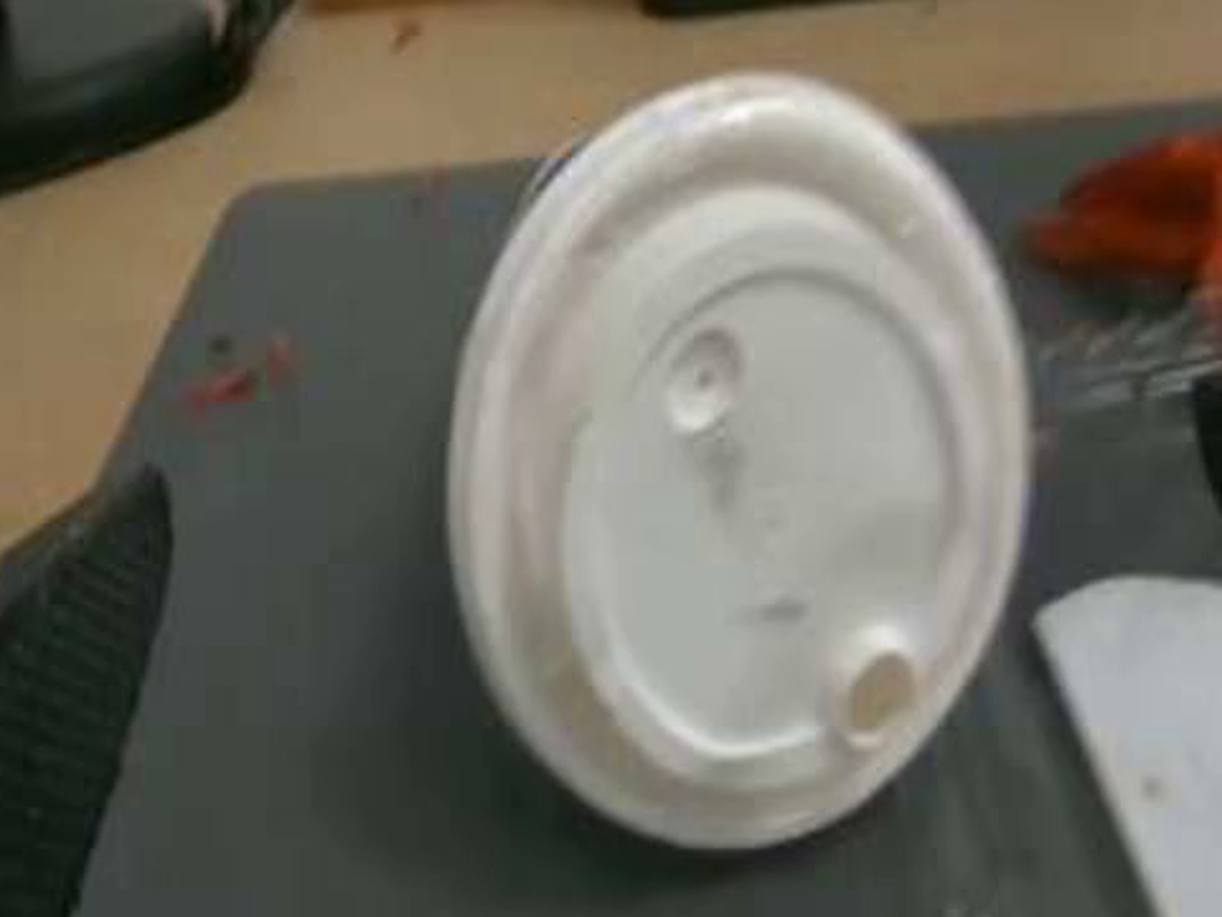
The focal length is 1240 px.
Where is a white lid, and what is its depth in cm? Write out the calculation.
Pixel: (738, 488)
Edge pixels: (450, 462), (1027, 462)
Apparent span = 1027 - 450 = 577 px
Real span ≈ 8.8 cm
Depth = focal length · real span / apparent span = 1240 · 8.8 / 577 = 18.9 cm
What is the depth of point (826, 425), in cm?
17.8
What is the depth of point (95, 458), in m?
0.31
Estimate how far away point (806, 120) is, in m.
0.18
